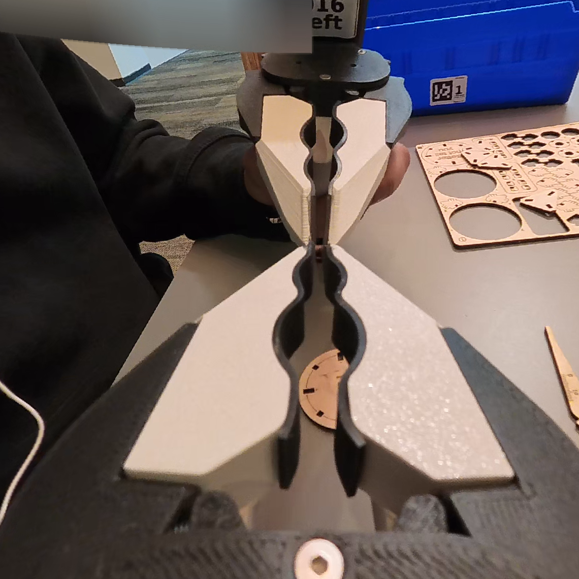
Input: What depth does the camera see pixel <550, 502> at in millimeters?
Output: Maybe 58 millimeters.
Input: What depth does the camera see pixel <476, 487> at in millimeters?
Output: Maybe 62 millimeters.
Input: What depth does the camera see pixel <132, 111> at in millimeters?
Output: Maybe 424 millimeters.
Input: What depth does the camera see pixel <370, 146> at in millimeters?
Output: Maybe 180 millimeters.
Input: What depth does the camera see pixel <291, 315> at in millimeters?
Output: Maybe 100 millimeters.
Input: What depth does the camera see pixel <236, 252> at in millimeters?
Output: Maybe 349 millimeters.
